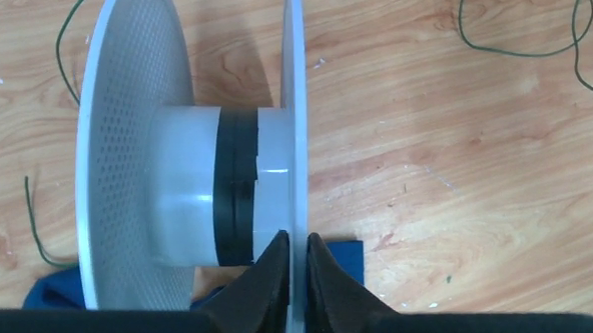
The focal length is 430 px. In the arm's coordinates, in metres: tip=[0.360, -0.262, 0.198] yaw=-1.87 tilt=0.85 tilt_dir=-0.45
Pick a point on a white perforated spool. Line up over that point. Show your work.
White perforated spool: at (167, 184)
Spot straight below the gripper: (259, 204)
Gap right in the image ≈ -0.047 m
Gap up in the image ≈ 0.018 m
Image right, in the arm's axes = (cos(yaw), sin(yaw)) = (cos(-1.87), sin(-1.87)) = (-0.295, -0.956)
Image up, in the arm's axes = (-sin(yaw), cos(yaw)) = (0.956, -0.295)
Move = gap right × image right + gap up × image up = -0.047 × (-0.295, -0.956) + 0.018 × (0.956, -0.295) = (0.031, 0.040) m
New position = tip + move = (0.360, -0.262) + (0.031, 0.040) = (0.391, -0.222) m
Distance to move = √(0.031² + 0.040²) = 0.051 m
Already lined up (within 0.02 m)? 0.051 ≥ 0.02, so no
